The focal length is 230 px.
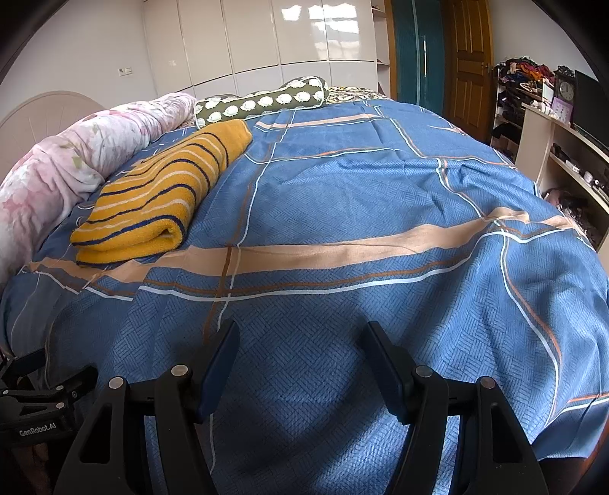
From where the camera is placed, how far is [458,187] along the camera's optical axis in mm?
208

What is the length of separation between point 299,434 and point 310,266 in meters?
0.106

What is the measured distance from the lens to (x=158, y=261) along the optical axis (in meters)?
0.160

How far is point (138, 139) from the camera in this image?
0.568m

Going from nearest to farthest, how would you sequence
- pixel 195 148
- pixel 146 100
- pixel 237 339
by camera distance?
pixel 237 339
pixel 195 148
pixel 146 100

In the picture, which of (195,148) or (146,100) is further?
(146,100)

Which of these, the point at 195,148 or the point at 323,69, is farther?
the point at 323,69

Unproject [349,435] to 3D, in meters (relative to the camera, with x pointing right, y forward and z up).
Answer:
(0.022, 0.084, -0.081)

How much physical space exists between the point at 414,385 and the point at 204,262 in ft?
0.511

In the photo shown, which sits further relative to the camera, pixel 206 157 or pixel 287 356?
pixel 206 157

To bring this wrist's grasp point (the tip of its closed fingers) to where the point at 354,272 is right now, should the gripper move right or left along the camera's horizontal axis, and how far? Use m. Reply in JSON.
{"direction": "right", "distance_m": 0.034}

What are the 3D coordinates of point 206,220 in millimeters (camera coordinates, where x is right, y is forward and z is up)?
(-88, 203, 38)

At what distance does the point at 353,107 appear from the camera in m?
0.538

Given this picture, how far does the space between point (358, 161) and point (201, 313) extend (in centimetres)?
23.6

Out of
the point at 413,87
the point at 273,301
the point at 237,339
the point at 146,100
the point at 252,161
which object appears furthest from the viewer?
the point at 413,87

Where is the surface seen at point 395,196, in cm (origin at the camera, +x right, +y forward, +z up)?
(9.2, 20.8, 6.3)

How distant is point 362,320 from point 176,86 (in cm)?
255.4

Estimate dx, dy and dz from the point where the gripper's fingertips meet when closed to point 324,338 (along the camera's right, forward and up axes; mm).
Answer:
(12, -6, -6)

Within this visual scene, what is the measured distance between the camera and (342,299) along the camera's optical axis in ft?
0.453

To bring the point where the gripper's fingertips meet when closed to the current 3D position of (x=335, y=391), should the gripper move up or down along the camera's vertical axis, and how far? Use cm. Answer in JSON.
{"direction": "down", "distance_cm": 2.9}

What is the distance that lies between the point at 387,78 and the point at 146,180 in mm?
2778

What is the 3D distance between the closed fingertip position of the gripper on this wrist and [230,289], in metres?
0.057

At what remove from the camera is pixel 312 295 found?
14.3cm

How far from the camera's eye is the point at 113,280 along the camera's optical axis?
169 mm

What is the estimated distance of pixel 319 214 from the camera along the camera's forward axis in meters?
0.199

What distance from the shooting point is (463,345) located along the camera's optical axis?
0.102m

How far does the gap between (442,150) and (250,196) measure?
300mm
